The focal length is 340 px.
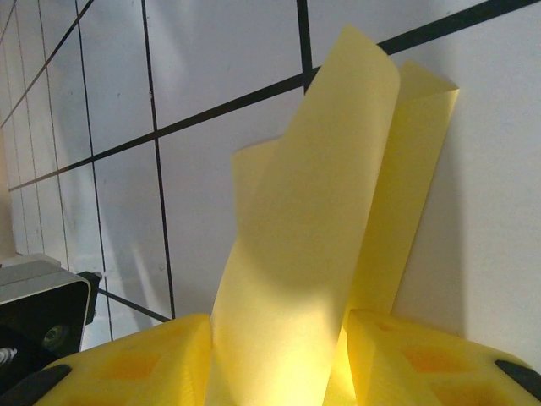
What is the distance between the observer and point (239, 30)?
12.1 cm

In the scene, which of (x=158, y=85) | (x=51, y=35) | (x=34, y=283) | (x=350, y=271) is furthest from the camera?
(x=51, y=35)

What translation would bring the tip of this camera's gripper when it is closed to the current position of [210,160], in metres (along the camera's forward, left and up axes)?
(0.048, 0.027, 0.054)

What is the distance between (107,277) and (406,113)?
0.768 feet

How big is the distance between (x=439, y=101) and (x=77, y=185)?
28.1 cm

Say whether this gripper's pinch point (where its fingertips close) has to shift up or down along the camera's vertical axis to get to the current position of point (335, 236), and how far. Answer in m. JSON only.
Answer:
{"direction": "up", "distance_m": 0.027}

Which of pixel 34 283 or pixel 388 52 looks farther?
pixel 34 283

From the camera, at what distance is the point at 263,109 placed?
4.57 inches

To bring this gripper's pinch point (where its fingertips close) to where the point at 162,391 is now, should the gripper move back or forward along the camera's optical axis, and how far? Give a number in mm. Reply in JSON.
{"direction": "back", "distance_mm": 35}

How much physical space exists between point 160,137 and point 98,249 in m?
0.130

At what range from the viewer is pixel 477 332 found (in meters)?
0.075

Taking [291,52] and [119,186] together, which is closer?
[291,52]

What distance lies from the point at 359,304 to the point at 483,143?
5.3cm

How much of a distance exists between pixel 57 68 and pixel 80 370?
30.2 cm

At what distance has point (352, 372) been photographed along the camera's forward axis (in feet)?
0.292

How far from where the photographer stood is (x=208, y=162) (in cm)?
14.2

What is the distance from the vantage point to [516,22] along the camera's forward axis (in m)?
0.065

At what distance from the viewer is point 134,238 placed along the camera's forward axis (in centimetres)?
20.3

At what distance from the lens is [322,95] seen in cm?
8.5

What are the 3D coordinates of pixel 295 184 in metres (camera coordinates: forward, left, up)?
(0.088, -0.007, 0.006)

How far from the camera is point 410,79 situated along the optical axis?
80mm

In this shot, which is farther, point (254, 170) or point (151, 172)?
point (151, 172)

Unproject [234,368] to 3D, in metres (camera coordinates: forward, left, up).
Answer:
(0.093, 0.010, -0.045)

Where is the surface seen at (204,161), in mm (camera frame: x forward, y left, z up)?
(143, 28, 19)

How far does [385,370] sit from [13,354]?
0.388ft

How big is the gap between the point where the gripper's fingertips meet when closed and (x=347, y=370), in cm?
2.6

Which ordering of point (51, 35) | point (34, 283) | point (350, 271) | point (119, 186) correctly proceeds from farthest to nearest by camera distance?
point (51, 35) > point (119, 186) > point (34, 283) > point (350, 271)
